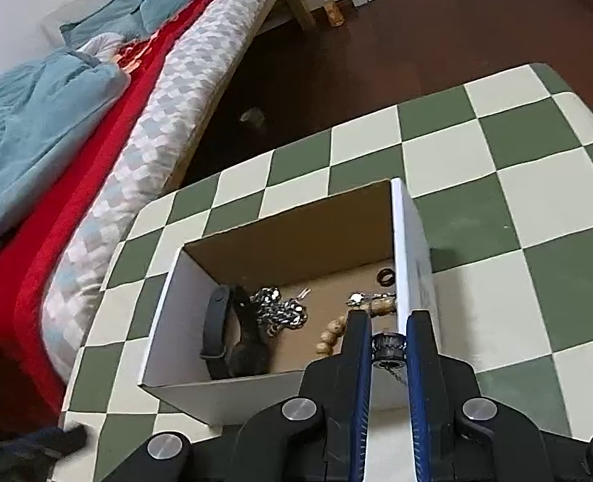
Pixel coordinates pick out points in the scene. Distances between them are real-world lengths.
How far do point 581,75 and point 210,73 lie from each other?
3.249 feet

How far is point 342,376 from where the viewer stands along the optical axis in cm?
8.8

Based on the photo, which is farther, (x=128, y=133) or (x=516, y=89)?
(x=128, y=133)

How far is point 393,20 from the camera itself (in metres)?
1.752

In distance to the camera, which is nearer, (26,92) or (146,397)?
(146,397)

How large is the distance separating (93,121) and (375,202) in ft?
2.618

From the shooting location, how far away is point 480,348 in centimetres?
24.0

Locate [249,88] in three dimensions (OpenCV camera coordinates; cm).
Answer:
(-23.6, -69.9, 195.1)

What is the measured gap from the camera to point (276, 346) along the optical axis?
321 millimetres

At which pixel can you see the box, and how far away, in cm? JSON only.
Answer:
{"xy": [221, 386], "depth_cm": 23.7}

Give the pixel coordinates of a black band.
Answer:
(217,322)

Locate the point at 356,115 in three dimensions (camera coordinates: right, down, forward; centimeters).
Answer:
(18.4, -40.0, 135.0)

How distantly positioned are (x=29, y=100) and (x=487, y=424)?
118.3 cm

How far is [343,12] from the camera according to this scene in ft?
6.936

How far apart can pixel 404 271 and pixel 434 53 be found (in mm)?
1420

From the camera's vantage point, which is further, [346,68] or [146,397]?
[346,68]

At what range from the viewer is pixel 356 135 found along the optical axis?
0.447m

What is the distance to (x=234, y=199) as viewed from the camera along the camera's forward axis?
0.485m

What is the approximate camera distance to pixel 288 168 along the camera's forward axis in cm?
47.0

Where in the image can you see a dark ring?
(385,276)
